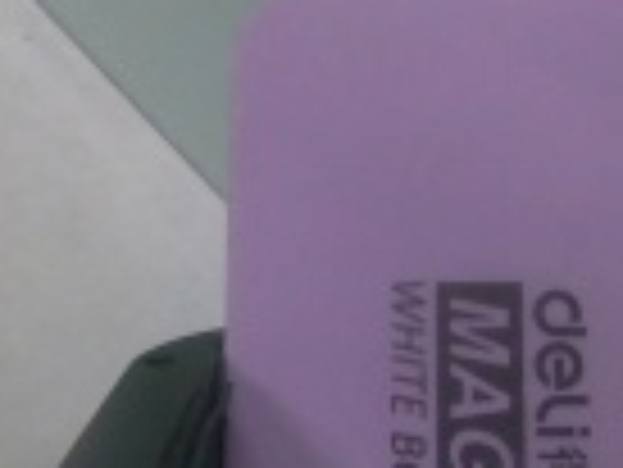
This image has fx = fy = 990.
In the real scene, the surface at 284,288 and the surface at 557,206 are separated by 24 millimetres, point to point.
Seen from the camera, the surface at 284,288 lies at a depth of 86 millimetres.
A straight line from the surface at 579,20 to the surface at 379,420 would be 39 millimetres long.
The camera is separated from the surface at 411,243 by 85 millimetres.
